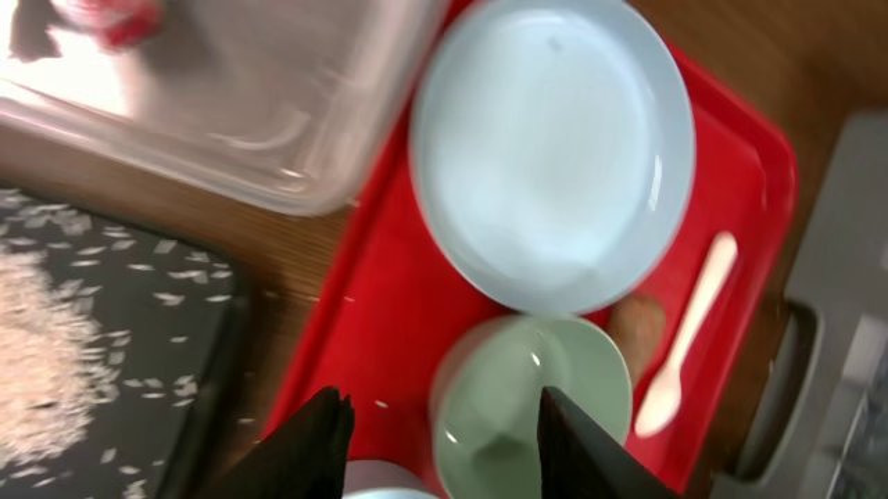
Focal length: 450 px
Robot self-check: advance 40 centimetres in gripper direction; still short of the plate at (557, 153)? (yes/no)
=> No.
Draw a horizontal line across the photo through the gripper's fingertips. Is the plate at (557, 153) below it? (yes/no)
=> No.
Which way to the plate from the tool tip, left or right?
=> Right.
